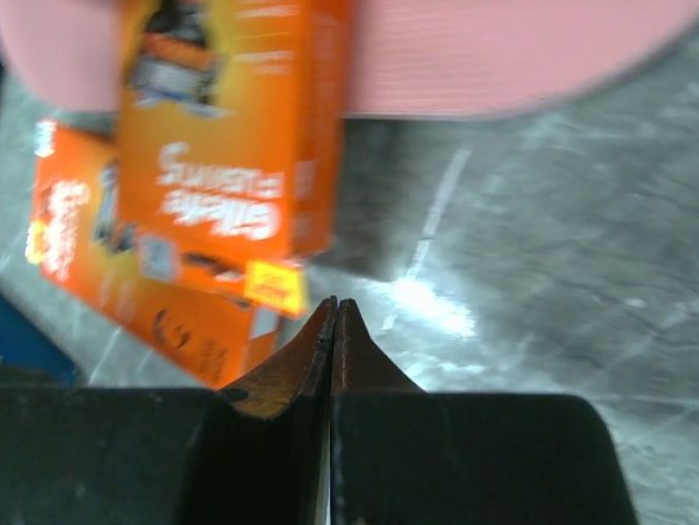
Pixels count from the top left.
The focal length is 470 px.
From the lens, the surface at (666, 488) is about 6.4 in away.
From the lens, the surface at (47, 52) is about 10.3 in away.
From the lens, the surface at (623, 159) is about 6.1 in away.
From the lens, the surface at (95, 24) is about 9.4 in away.
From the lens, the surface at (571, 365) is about 6.8 in away.
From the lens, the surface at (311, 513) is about 2.9 in away.
